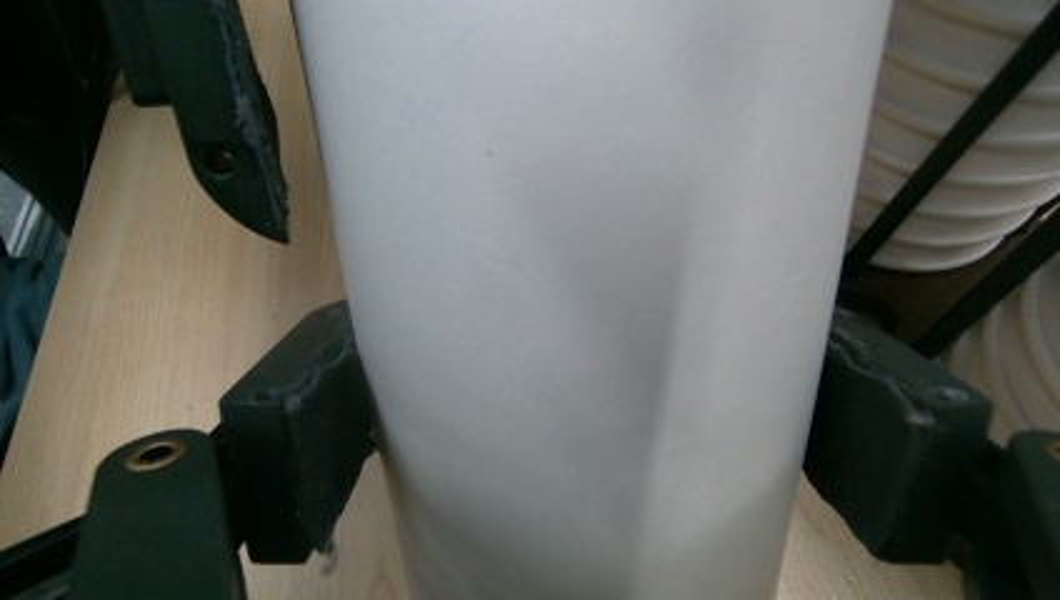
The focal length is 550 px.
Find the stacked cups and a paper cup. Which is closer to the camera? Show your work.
Stacked cups: at (921, 131), depth ~ 14.2 cm
Paper cup: at (588, 301), depth ~ 5.4 cm
Comparison: 5.4 < 14.2
Closer: paper cup
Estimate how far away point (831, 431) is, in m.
0.08
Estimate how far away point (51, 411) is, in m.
0.19
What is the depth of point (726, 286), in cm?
5.5
